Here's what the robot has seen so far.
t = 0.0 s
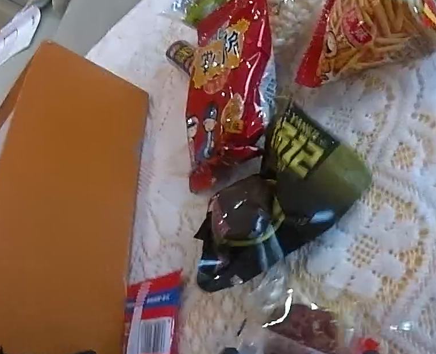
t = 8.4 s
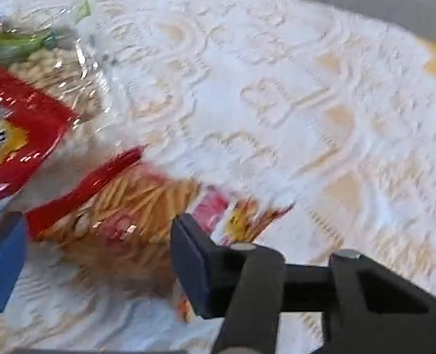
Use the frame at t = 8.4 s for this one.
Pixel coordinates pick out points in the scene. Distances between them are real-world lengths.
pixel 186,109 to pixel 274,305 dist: 24.5 centimeters
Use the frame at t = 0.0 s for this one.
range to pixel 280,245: 19.5 centimeters
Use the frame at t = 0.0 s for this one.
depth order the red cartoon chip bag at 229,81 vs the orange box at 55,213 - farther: the orange box
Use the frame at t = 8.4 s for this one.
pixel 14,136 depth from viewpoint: 20.9 centimeters
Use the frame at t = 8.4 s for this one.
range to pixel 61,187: 23.3 centimeters
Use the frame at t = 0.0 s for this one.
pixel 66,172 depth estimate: 30.8 centimeters
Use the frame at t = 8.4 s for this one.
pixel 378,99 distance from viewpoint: 36.5 centimeters
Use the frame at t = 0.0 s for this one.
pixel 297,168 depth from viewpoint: 19.9 centimeters
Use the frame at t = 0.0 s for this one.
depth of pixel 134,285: 30.5 centimeters
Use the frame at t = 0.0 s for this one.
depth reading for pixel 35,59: 31.9 centimeters
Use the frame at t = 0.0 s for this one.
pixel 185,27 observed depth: 41.0 centimeters
